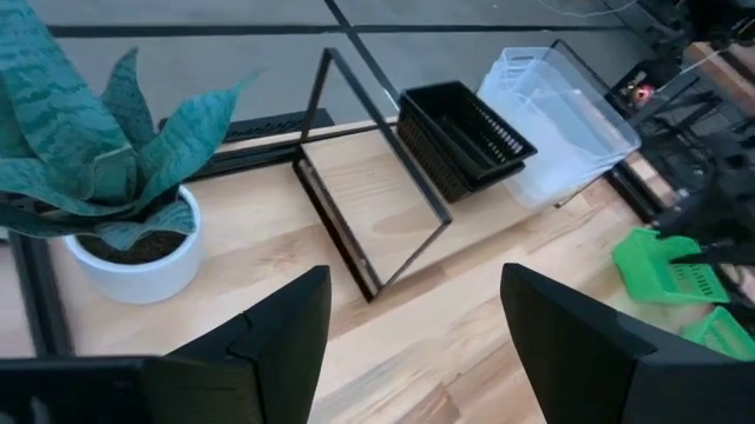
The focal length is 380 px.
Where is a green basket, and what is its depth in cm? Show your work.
Location: (651, 258)
Edges: (615, 262), (713, 269)
Span in pixels = sqrt((713 - 615)^2 + (269 - 262)^2) = 98 px
Actual span: about 17.1 cm
Distance = focal length * actual span / span in pixels = 380 * 17.1 / 98 = 66.3 cm
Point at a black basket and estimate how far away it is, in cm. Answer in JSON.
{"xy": [460, 160], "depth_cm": 44.2}
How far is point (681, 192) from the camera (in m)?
0.834
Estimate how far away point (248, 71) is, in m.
1.733
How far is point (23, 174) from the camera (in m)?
0.215
